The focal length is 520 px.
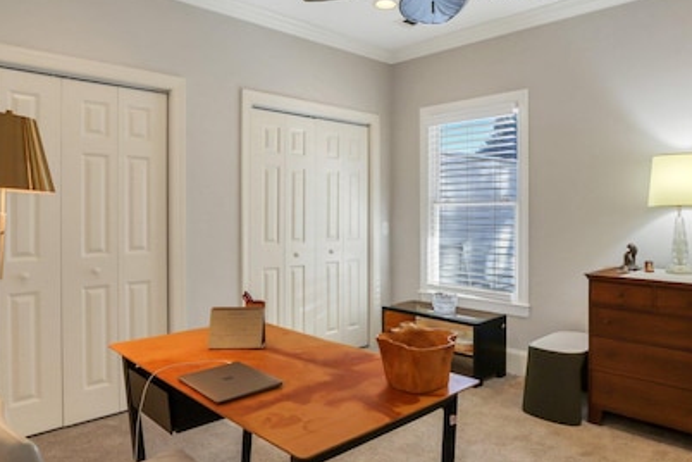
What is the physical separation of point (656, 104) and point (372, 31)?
7.30 ft

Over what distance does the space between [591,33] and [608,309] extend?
1877mm

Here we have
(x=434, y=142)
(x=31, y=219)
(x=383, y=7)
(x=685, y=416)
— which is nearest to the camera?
(x=685, y=416)

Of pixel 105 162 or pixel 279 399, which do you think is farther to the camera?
pixel 105 162

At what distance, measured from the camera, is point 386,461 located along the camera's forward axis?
2.67 m

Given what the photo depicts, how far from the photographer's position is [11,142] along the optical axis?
6.11 ft

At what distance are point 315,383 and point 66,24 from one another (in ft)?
8.53

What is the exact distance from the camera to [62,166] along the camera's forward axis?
10.3 ft

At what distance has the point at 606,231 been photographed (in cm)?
330

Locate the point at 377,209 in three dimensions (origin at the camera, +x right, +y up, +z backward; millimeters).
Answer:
(305, 200, -4692)

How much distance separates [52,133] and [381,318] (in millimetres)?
2879

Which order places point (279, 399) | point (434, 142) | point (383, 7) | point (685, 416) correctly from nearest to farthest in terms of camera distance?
point (279, 399), point (685, 416), point (383, 7), point (434, 142)

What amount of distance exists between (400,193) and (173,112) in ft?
6.90

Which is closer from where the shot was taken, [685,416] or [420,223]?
[685,416]

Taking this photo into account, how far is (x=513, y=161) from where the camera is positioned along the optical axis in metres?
3.86

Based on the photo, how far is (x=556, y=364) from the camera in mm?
3020

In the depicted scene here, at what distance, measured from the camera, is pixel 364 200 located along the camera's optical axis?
183 inches

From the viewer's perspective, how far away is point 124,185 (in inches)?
132

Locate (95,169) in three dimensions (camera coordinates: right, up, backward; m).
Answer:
(-1.46, 0.37, -3.25)

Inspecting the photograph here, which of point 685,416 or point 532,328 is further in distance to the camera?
point 532,328

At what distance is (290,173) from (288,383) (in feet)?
8.58

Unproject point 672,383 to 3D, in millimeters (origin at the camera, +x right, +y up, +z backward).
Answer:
(1746, -816, -2625)

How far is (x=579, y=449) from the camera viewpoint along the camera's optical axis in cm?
269
